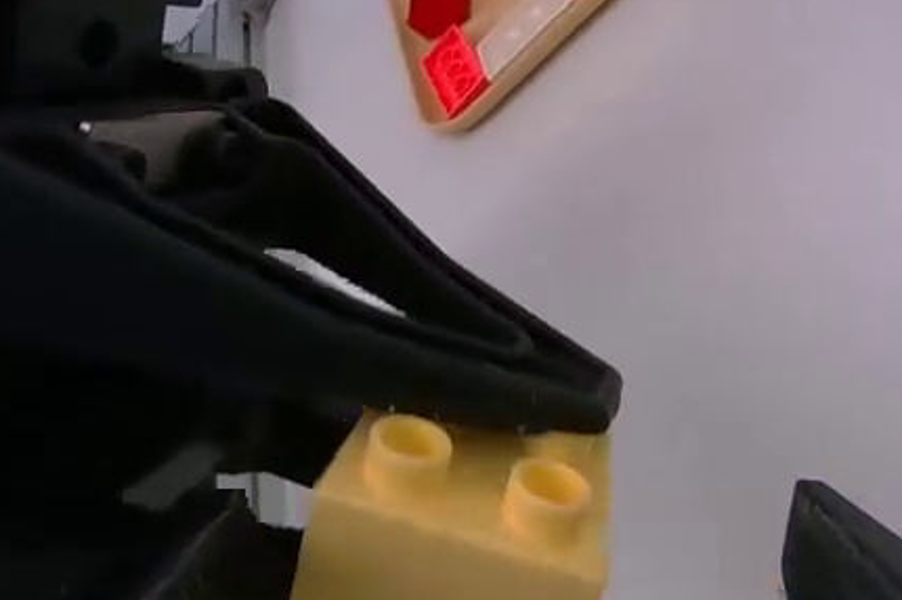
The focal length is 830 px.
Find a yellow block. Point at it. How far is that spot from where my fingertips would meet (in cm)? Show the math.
Where the fingertips would meet: at (522, 531), depth: about 9.5 cm
Yellow block: at (447, 582), depth: about 8.4 cm
Ahead = object depth - fingertip depth = 8.4 - 9.5 = -1.1 cm
Right of the fingertips: about -0.8 cm
Down from the fingertips: about 0.1 cm
Distance = sqrt(ahead^2 + right^2 + down^2) = sqrt((-1.1)^2 + (-0.8)^2 + 0.1^2) = 1.4 cm
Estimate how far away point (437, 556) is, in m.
0.08
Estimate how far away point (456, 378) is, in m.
0.09
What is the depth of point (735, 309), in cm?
28.8
